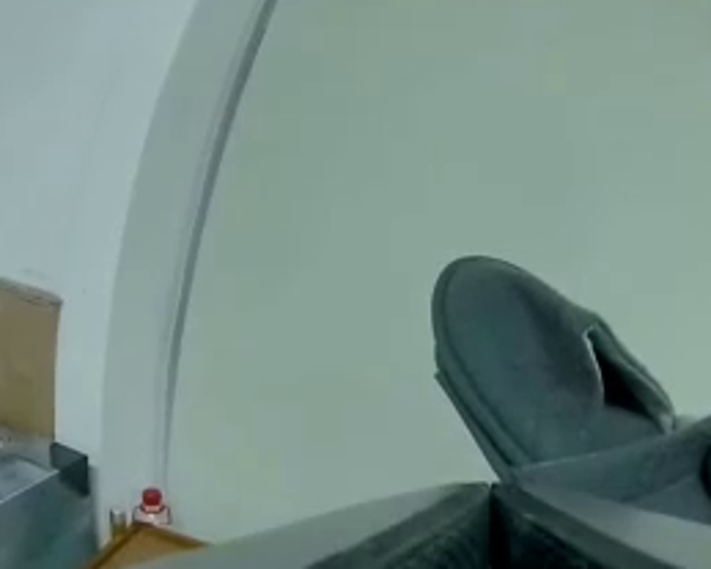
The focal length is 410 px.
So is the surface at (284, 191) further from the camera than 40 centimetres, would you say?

Yes.

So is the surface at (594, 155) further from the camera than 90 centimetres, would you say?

No.

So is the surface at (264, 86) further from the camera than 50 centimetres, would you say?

Yes.

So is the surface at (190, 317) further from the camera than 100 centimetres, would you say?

No.

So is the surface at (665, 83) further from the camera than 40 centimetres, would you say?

Yes.

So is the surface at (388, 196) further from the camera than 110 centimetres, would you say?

No.

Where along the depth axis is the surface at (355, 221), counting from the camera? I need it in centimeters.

Roughly 73.6 centimetres.

